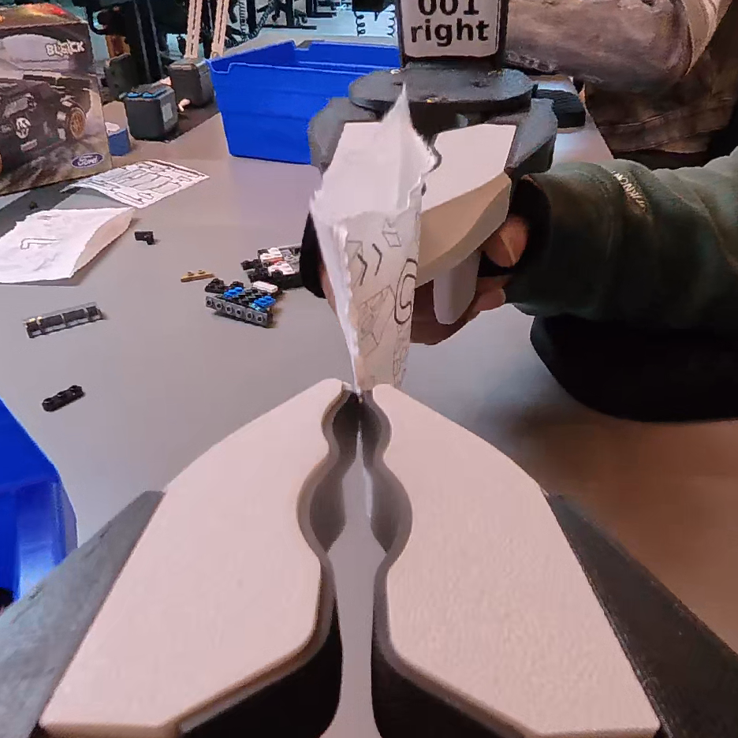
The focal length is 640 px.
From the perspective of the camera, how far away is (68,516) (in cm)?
23.3

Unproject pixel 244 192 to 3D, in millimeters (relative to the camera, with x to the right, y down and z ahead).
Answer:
(-126, -173, 666)

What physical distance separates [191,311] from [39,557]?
0.270 m

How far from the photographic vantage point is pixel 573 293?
344 millimetres

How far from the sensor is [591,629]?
0.071 metres

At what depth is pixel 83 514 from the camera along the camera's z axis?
11.27 inches

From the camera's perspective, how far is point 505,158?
0.215 meters

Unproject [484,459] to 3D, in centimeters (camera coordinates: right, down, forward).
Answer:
(1.9, 1.5, 10.1)

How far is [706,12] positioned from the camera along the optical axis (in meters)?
0.854

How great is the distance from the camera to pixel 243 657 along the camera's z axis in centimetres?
6.7

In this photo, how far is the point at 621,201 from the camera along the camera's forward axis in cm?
33.4

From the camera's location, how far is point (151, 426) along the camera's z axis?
34.3cm

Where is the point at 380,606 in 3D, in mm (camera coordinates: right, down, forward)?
(1, 29, 74)
